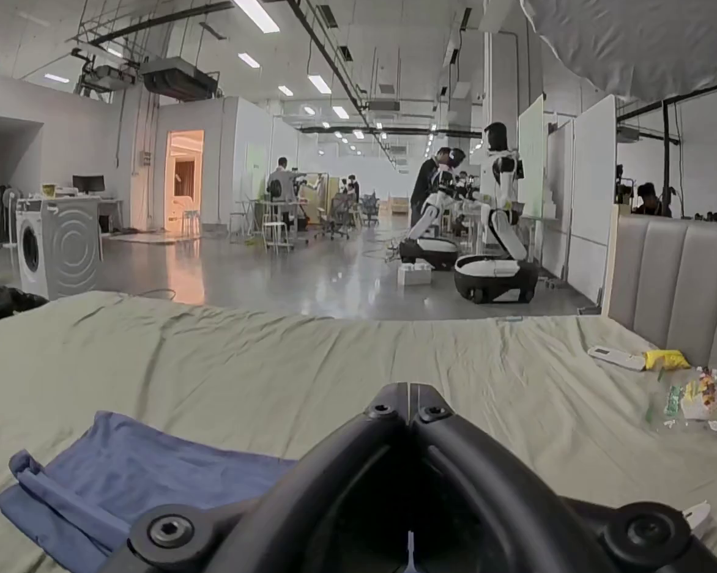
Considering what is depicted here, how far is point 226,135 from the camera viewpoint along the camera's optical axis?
6.662 metres

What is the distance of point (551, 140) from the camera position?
11.605ft

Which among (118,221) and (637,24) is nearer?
(637,24)

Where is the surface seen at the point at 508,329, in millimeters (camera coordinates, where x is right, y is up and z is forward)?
(435, -137, 953)

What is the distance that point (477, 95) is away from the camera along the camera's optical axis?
6.306m

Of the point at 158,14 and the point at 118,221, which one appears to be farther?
the point at 118,221

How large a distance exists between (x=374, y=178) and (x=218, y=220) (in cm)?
350.1

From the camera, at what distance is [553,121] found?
3.547m

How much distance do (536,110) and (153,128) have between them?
25.750 ft

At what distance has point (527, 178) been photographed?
11.808 feet

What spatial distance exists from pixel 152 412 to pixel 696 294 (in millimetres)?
1151

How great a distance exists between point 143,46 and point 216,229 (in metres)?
4.434

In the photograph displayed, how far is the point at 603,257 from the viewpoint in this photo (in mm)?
2279

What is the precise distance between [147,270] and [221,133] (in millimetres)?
4051

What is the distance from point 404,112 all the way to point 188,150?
4.965 metres

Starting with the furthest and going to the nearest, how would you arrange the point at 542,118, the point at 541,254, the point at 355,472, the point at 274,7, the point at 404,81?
1. the point at 404,81
2. the point at 274,7
3. the point at 541,254
4. the point at 542,118
5. the point at 355,472

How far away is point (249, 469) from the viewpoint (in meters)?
0.436

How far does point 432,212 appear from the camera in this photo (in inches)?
158.48

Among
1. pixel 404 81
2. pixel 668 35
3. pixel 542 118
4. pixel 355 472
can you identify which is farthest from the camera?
pixel 404 81

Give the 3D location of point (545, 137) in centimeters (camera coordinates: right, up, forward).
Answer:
(209.2, 166.4, 327.0)

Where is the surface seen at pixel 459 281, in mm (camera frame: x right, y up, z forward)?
(888, 34, 2993)

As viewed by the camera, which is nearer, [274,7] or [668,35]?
[668,35]

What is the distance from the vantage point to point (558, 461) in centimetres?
41.7
